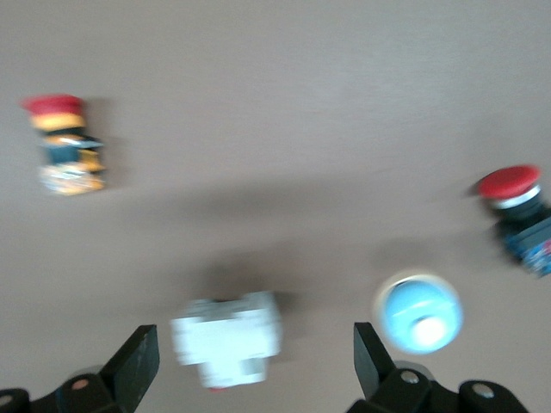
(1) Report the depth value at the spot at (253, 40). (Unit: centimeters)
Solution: 25.9
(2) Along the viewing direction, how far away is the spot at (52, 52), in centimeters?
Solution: 27.4
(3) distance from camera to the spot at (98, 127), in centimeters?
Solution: 28.4
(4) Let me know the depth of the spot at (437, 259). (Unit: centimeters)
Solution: 27.9
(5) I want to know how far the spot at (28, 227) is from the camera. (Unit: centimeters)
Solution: 30.7
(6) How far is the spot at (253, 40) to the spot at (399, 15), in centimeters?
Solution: 11.0
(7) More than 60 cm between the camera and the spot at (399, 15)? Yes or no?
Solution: no
